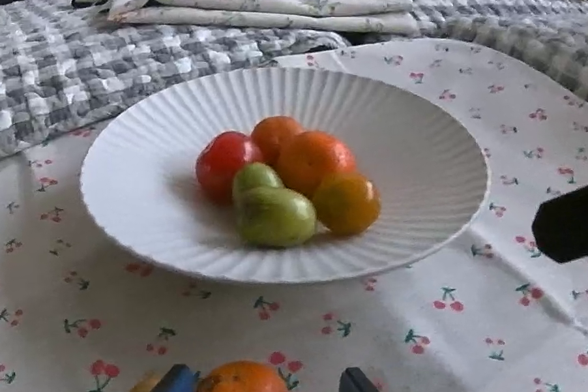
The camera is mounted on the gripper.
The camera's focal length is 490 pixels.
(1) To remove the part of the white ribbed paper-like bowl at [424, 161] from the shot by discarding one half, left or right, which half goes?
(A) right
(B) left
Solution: (A) right
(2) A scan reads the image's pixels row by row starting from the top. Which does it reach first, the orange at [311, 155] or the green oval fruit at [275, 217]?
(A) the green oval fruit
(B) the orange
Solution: (B) the orange
